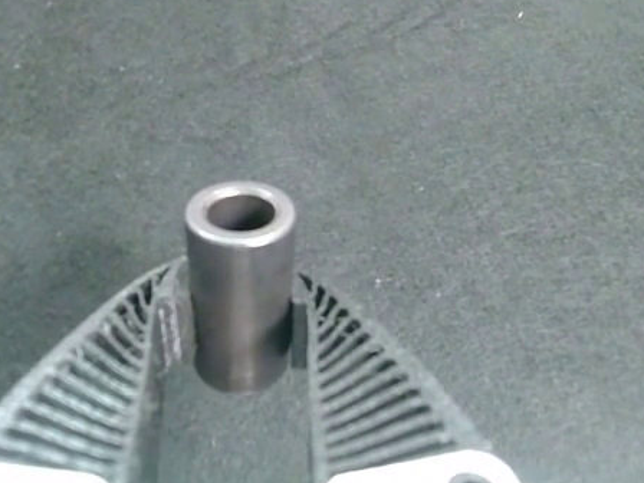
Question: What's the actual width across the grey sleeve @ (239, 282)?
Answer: around 1.9 cm

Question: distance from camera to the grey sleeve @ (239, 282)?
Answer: around 11.4 cm

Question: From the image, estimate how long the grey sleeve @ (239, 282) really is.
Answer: around 4.2 cm

